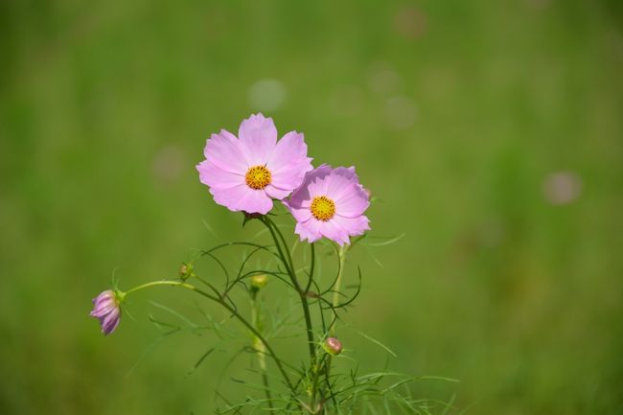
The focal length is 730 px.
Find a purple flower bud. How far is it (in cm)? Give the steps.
Pixel: (106, 311)
Edges: (106, 289), (107, 334)
Apparent size = √((107 − 106)² + (334 − 289)²) = 45 px
Real size ≈ 2.7 cm
Depth = focal length × real size ÷ apparent size = 730 × 2.7 ÷ 45 = 43.8 cm
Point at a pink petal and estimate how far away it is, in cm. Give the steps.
Pixel: (242, 199)
Edges: (210, 192), (271, 204)
Apparent size = √((271 − 210)² + (204 − 192)²) = 62 px
Real size ≈ 3.7 cm
Depth = focal length × real size ÷ apparent size = 730 × 3.7 ÷ 62 = 43.6 cm
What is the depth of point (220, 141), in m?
0.475
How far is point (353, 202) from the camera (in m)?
0.461
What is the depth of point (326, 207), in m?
0.450
